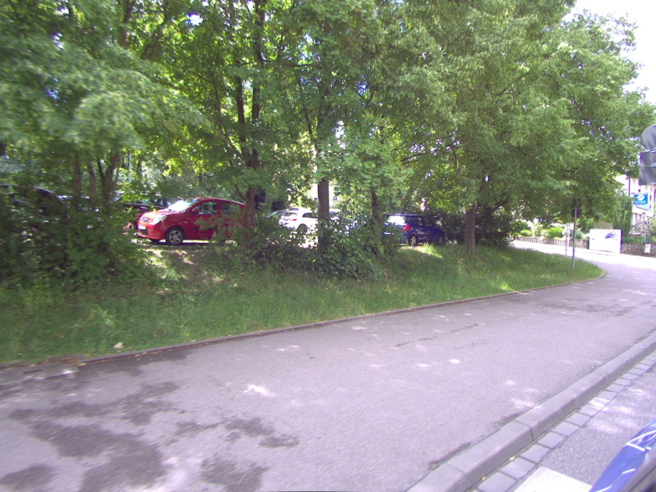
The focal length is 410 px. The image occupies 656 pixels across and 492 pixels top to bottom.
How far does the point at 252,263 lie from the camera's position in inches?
392

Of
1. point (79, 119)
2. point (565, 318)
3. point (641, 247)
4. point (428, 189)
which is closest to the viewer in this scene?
point (79, 119)

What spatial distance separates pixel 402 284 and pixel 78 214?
7447 millimetres

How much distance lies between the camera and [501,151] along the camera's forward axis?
482 inches

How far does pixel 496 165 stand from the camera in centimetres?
1331

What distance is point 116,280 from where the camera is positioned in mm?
7522

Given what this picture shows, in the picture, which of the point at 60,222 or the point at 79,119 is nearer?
the point at 79,119

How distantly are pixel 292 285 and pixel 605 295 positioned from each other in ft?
27.4

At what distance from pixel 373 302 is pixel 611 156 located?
41.1 feet

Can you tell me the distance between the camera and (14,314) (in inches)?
209

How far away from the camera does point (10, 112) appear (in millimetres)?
3587

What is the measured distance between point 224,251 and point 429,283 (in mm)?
5400

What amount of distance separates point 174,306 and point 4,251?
311 centimetres

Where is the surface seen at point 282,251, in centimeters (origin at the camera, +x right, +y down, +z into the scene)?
(-118, 14, 1042)

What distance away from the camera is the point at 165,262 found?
29.9ft

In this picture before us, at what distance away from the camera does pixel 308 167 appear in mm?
8038

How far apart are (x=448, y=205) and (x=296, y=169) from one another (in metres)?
19.3

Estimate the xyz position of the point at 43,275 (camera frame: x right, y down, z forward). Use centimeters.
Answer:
(-497, 50, 692)

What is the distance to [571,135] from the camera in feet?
35.7

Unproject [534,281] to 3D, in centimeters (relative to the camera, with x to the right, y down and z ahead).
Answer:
(623, 105, 1259)

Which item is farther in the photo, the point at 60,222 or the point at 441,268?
the point at 441,268

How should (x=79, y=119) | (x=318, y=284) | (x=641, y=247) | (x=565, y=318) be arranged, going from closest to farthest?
(x=79, y=119), (x=565, y=318), (x=318, y=284), (x=641, y=247)
